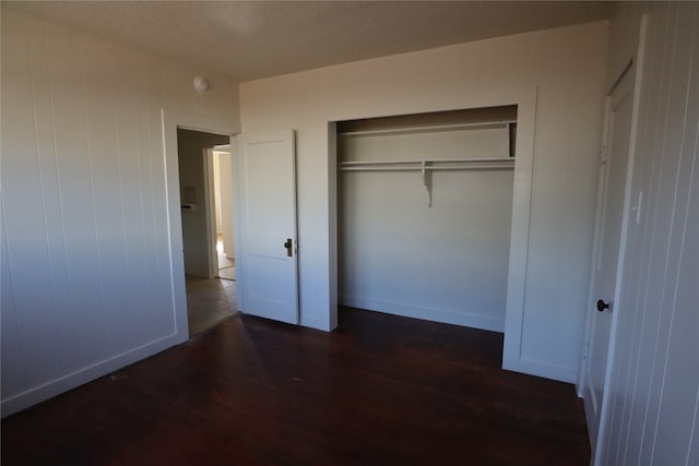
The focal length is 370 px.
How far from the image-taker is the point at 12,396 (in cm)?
237

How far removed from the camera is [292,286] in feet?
12.4

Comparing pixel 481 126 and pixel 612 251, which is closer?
pixel 612 251

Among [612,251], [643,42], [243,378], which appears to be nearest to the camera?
[643,42]

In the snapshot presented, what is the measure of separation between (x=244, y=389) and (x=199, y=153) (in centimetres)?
400

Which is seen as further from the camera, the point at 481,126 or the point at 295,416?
the point at 481,126

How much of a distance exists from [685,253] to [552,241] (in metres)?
1.81

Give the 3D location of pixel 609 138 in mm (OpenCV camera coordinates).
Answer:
(1608, -587, 2281)

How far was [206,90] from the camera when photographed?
344 centimetres

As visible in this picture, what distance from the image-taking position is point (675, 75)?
114 centimetres

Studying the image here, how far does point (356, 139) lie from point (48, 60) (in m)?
2.66

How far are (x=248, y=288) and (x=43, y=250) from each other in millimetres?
1965

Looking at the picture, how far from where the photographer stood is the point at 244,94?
12.5 feet

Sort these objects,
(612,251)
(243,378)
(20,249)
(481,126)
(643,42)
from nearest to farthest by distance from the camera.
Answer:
(643,42), (612,251), (20,249), (243,378), (481,126)

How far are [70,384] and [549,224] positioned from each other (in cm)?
365

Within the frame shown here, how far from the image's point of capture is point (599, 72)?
8.02ft

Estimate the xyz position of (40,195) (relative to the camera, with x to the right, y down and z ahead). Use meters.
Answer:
(-2.02, -0.24, 2.41)

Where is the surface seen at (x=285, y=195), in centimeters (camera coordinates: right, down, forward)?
(-63, -37, 365)

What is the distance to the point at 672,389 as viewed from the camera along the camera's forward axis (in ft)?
3.22

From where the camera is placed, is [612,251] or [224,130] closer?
[612,251]

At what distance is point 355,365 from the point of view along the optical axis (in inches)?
120

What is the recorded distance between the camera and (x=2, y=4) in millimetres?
2178

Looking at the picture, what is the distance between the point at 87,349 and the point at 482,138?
375 centimetres
